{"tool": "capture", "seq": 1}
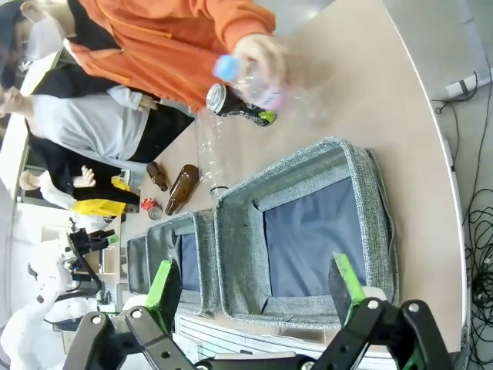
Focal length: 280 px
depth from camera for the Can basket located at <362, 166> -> 29.8cm.
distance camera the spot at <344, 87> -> 40.8cm.
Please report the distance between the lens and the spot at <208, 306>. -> 52.2cm.
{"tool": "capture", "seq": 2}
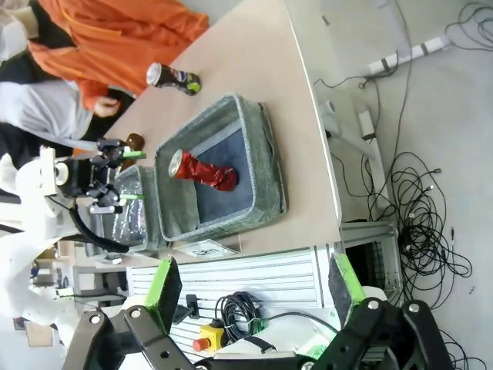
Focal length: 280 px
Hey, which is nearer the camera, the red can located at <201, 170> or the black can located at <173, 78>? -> The red can.
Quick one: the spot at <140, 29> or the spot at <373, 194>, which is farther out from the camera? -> The spot at <373, 194>.
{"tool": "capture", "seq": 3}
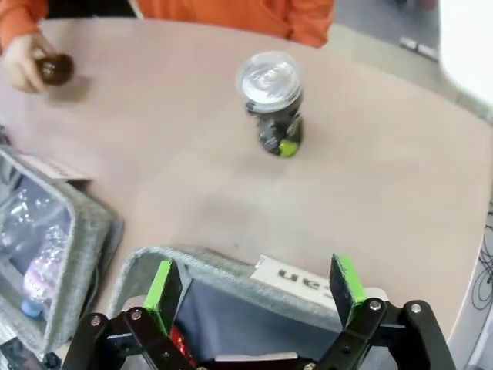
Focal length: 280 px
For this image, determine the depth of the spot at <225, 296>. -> 29.5cm.
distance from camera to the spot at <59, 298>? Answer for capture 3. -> 24.7cm.
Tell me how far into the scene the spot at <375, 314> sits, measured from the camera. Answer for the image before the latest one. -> 8.9cm.
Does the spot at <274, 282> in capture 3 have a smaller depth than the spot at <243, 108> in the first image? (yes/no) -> Yes.
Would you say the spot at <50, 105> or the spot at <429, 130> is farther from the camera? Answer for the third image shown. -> The spot at <50, 105>.
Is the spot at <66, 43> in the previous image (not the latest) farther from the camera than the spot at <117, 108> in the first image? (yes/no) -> No.
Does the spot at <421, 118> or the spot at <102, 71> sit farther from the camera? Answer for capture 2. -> The spot at <421, 118>.
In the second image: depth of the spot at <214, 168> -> 53.1cm.
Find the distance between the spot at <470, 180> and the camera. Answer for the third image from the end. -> 95.2cm.
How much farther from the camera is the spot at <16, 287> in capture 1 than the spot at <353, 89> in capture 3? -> 332.2cm.
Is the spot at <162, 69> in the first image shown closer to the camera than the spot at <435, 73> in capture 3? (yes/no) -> Yes.
